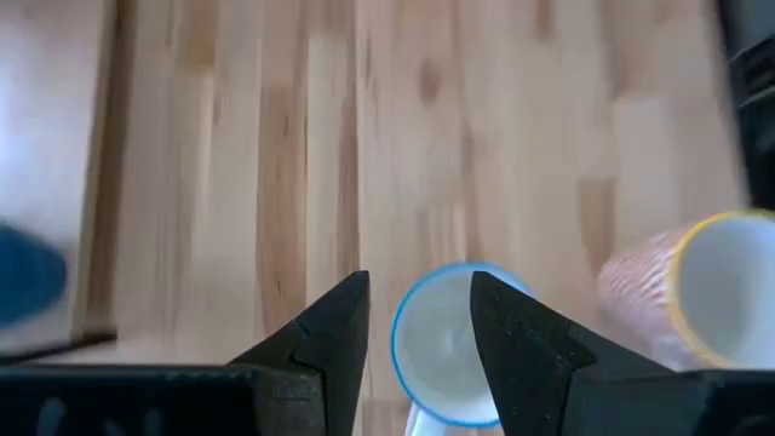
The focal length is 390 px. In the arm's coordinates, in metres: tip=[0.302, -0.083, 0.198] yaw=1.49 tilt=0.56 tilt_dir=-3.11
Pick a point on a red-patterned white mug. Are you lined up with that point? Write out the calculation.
Red-patterned white mug: pixel (687, 288)
Spot straight below the gripper: (422, 296)
Error right in the image ≈ 0.144 m
Error up in the image ≈ 0.004 m
Image right, in the arm's axes = (cos(yaw), sin(yaw)) = (cos(1.49), sin(1.49)) = (0.081, 0.997)
Image up, in the arm's axes = (-sin(yaw), cos(yaw)) = (-0.997, 0.081)
Move = error right · image right + error up · image up = 0.144 · (0.081, 0.997) + 0.004 · (-0.997, 0.081) = (0.008, 0.144) m
New position = tip + move = (0.302, -0.083) + (0.008, 0.144) = (0.310, 0.061) m
Length of the move = √(0.008² + 0.144²) = 0.144 m
Lined up (within 0.02 m)? 0.144 ≥ 0.02, so no
